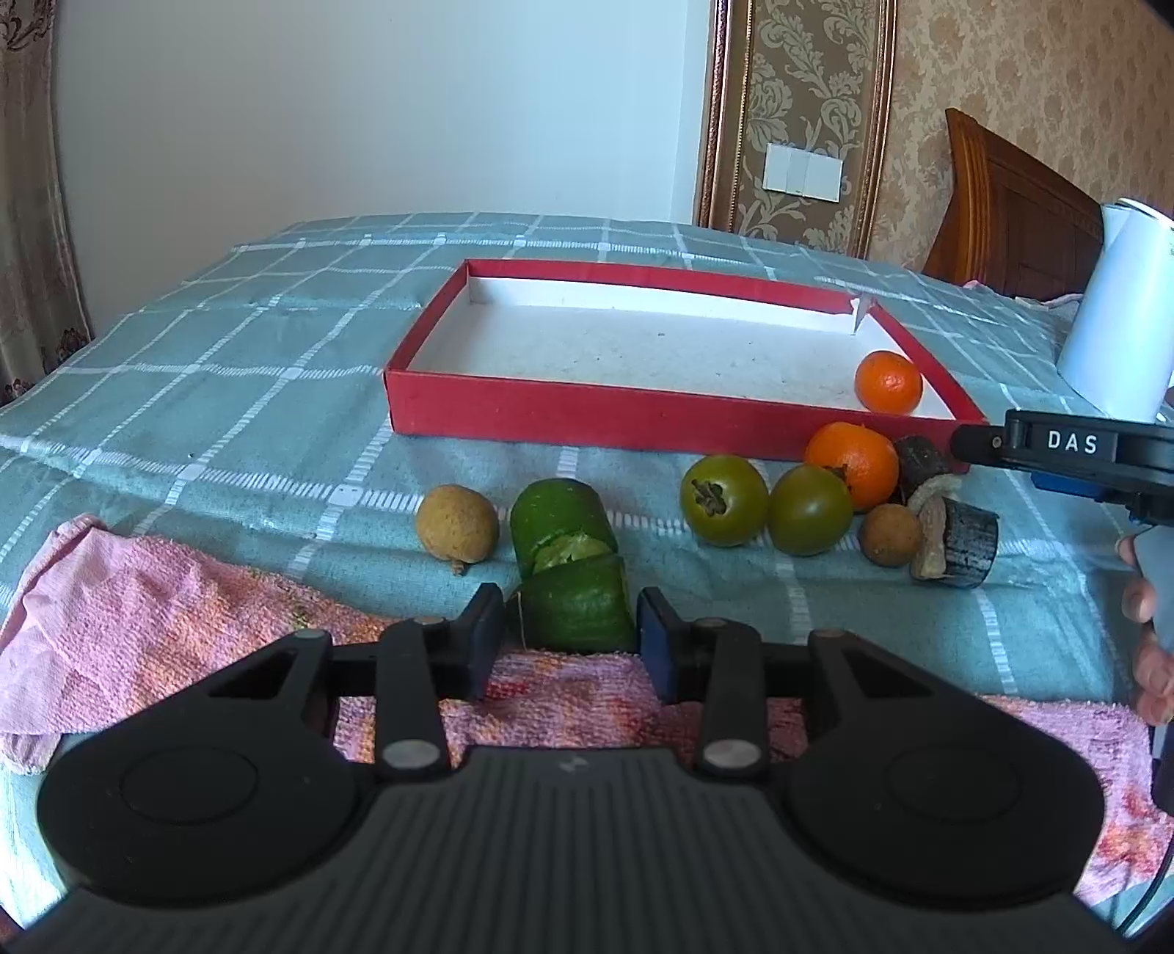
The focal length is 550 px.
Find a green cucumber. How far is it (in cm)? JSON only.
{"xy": [572, 604], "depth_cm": 14.2}
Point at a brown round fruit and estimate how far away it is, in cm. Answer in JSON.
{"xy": [890, 531], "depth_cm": 18.6}
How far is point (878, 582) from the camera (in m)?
0.19
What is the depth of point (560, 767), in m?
0.06
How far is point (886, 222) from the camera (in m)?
0.96
